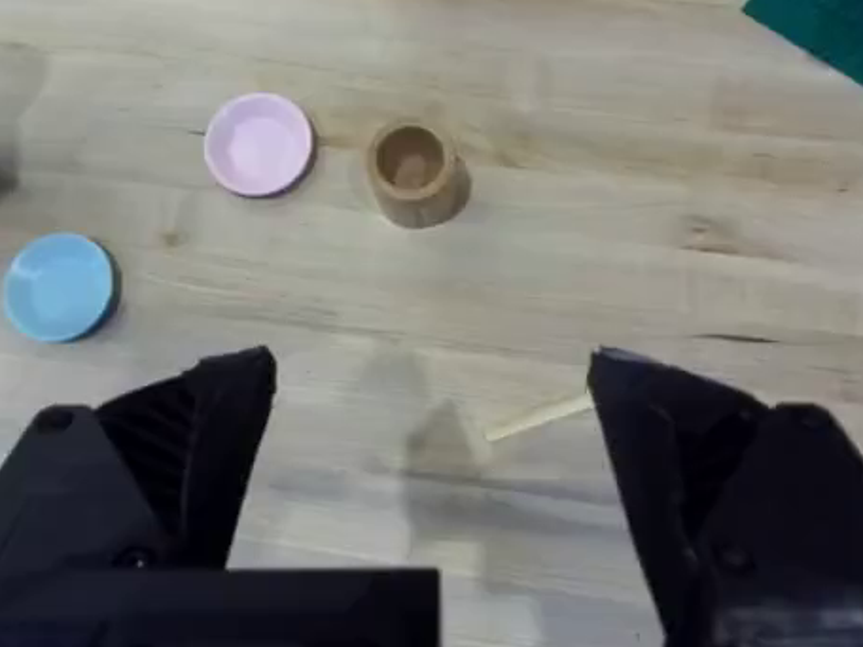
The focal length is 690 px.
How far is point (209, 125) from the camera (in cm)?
50.5
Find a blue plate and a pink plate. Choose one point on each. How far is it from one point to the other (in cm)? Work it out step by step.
Blue plate: pixel (63, 286), depth ~ 49.7 cm
Pink plate: pixel (260, 140), depth ~ 50.8 cm
Difference in the image plane ~ 17.6 cm
Depth difference = 50.8 - 49.7 = 1.1 cm
Straight-line distance = sqrt(difference in the image plane**2 + depth difference**2) = sqrt(17.6**2 + 1.1**2) = 17.6 cm
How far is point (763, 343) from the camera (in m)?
0.465
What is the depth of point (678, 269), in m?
0.477
